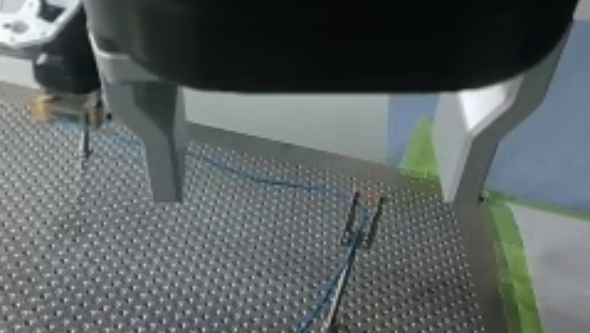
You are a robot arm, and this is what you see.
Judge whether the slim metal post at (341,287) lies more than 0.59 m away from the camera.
yep
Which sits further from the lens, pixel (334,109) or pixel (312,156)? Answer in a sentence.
It would be pixel (334,109).
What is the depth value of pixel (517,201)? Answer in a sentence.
Pixel (517,201) sits about 1.142 m away.
